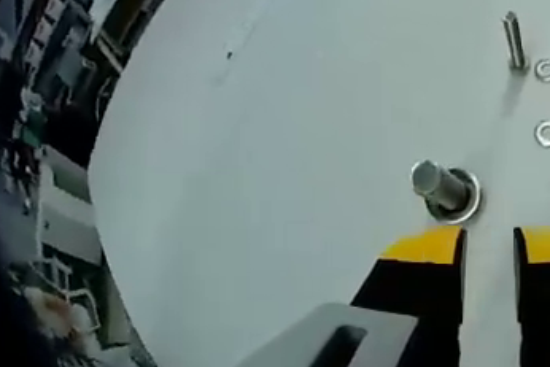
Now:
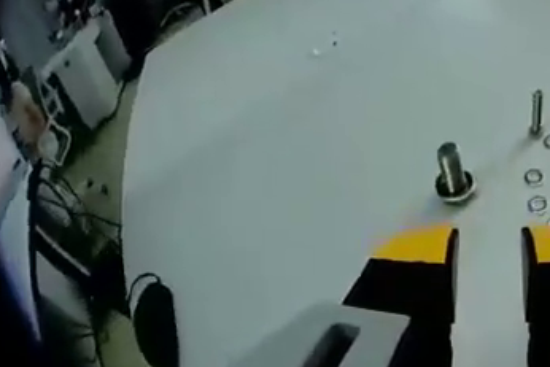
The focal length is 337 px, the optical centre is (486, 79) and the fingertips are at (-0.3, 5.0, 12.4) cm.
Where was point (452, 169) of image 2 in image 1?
[443, 190]
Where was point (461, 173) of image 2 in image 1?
[457, 185]
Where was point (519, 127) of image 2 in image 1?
[499, 69]
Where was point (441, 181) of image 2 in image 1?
[435, 204]
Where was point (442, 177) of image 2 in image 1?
[434, 201]
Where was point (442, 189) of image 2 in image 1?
[439, 211]
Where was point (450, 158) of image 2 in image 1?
[435, 182]
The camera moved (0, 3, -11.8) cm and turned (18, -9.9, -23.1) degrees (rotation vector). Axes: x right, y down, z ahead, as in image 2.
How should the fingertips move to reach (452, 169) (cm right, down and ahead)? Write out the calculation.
Match in image 1: (443, 190)
Lens distortion: small
Corrected for the turn = (443, 190) rotated by (-18, 9.9, 23.1) degrees = (429, 299)
Parallax in y = 299 - 169 = 130 px
Pixels from centre = 299 - 79 = 220 px
Depth = (focal length * move down - pixels from centre * move ahead) / parallax = (337 * 3 - 220 * (-11.8)) / 130 = (1011 - (-2596)) / 130 = 3607 / 130 = 27.7 cm
Right of the camera ≈ -2.9 cm
Down from the camera ≈ 7.7 cm
From the fingertips = (right, down, depth) - fingertips = (-2.9, 7.7, 27.7) - (-0.3, 5.0, 12.4) = (-2.6, 2.7, 15.3) cm
Would the fingertips close on that exact spot? no
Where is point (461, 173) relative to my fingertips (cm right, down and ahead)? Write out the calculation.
Match in image 1: (457, 185)
Lens distortion: small
Corrected for the turn = (457, 185) rotated by (-18, 9.9, 23.1) degrees = (446, 302)
Parallax in y = 302 - 173 = 129 px
Pixels from centre = 302 - 79 = 223 px
Depth = (focal length * move down - pixels from centre * move ahead) / parallax = (337 * 3 - 223 * (-11.8)) / 129 = (1011 - (-2631.4)) / 129 = 3642.4 / 129 = 28.2 cm
Right of the camera ≈ -2.1 cm
Down from the camera ≈ 8.2 cm
From the fingertips = (right, down, depth) - fingertips = (-2.1, 8.2, 28.2) - (-0.3, 5.0, 12.4) = (-1.8, 3.2, 15.8) cm
Would the fingertips close on that exact spot? no
